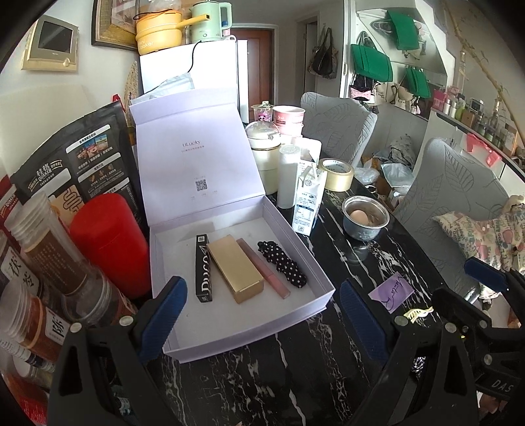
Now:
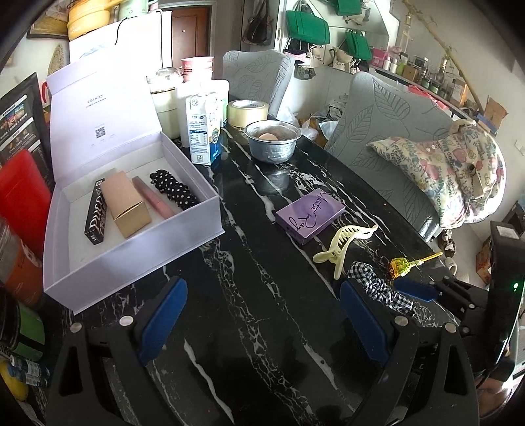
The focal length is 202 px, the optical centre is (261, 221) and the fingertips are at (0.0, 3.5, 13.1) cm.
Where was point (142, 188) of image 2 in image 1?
[250, 256]
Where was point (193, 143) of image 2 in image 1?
[298, 215]
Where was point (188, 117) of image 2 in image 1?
[297, 192]
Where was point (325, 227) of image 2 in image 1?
[397, 308]
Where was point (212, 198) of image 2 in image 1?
[331, 292]
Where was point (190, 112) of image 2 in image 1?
[301, 189]
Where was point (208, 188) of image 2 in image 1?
[320, 273]
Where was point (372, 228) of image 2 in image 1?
[429, 309]
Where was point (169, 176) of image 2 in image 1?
[279, 250]
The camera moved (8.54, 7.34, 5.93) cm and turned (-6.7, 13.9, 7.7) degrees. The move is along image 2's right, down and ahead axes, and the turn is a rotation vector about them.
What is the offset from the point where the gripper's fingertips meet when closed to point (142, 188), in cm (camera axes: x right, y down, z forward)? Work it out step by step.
Same point in image 1: (250, 256)
Lens distortion: too large to triangulate
Estimated depth ~ 26.2 cm
Right of the camera ~ -17.9 cm
Down from the camera ~ -5.0 cm
Offset = (right, down, depth) - fingertips = (-17.9, -5.0, 26.2) - (0.0, 3.5, 13.1) = (-17.9, -8.5, 13.1) cm
Between the fingers? no
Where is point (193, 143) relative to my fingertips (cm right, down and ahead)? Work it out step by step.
Same point in image 1: (298, 215)
Lens distortion: too large to triangulate
Estimated depth ~ 30.2 cm
Right of the camera ~ -11.2 cm
Down from the camera ~ -13.0 cm
Offset = (right, down, depth) - fingertips = (-11.2, -13.0, 30.2) - (0.0, 3.5, 13.1) = (-11.2, -16.5, 17.1) cm
Between the fingers? no
